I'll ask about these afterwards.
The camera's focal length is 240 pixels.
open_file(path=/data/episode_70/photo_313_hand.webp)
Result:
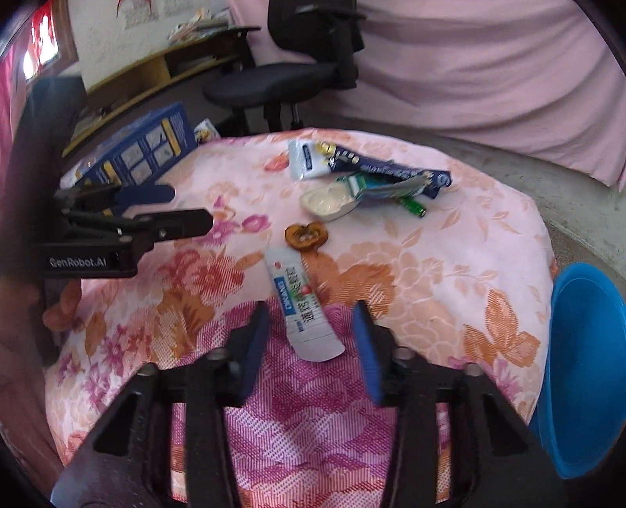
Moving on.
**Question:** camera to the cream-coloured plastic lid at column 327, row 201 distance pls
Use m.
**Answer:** Approximately 0.182 meters

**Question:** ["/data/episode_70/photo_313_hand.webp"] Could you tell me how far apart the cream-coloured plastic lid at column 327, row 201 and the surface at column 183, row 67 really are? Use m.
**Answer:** Approximately 1.034 meters

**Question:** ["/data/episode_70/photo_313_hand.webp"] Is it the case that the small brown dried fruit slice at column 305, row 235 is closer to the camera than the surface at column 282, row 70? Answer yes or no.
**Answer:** Yes

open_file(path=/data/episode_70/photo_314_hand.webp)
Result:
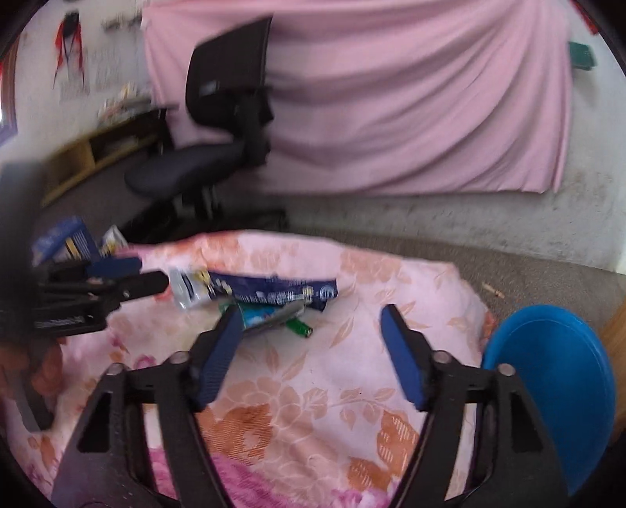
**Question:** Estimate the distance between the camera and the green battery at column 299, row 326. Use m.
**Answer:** Approximately 0.191 meters

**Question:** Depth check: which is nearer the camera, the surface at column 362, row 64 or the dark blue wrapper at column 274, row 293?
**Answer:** The dark blue wrapper at column 274, row 293

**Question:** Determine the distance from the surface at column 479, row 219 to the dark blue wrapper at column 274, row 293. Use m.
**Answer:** Approximately 1.105 meters

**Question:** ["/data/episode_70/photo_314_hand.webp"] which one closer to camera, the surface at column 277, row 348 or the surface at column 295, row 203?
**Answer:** The surface at column 277, row 348

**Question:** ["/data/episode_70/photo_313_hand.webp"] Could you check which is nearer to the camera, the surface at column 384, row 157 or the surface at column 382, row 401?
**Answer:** The surface at column 382, row 401

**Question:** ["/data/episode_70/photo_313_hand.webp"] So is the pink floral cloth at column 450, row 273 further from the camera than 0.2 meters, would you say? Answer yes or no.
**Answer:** No

